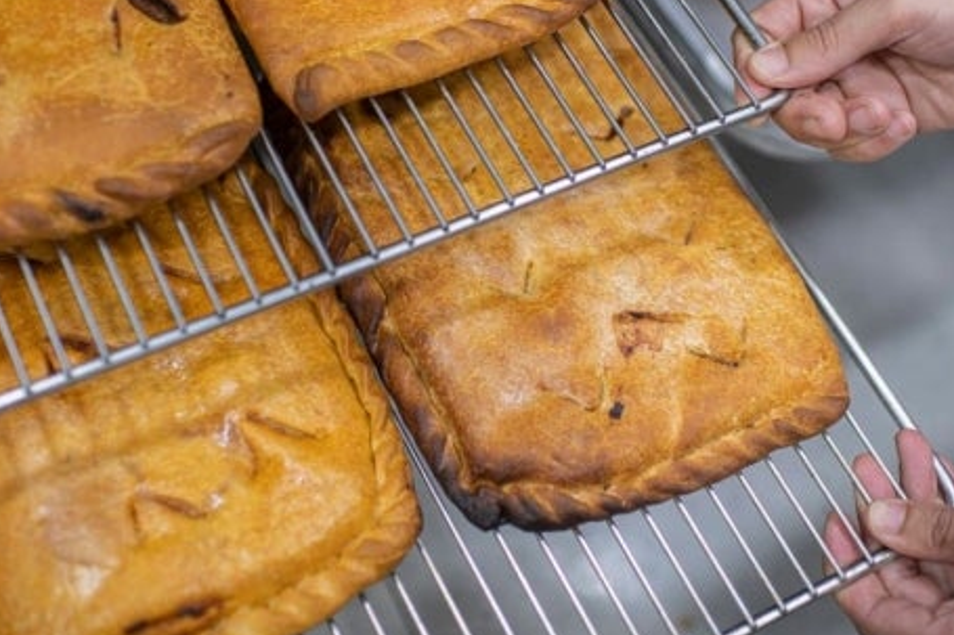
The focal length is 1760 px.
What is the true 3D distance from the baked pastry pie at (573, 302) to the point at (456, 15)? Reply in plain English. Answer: Somewhere around 14.1 cm.
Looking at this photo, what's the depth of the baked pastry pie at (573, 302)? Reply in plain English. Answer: I'd estimate 79.1 cm.
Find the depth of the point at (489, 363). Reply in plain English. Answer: Roughly 77.6 cm from the viewpoint.
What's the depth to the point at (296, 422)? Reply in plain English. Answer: Looks like 74.8 cm.
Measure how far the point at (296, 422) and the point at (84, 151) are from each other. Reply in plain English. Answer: Just about 14.9 cm.
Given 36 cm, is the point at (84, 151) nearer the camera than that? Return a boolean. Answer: False
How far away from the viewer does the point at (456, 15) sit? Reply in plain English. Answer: That's 75.5 cm.
